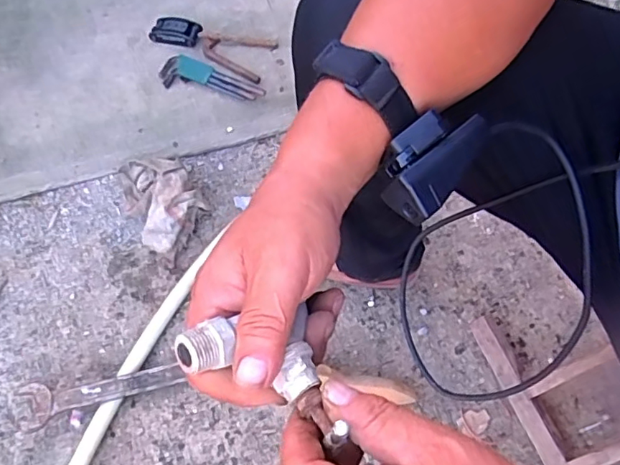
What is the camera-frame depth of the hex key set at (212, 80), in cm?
94.9
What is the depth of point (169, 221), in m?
0.791
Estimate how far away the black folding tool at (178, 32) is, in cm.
98.3
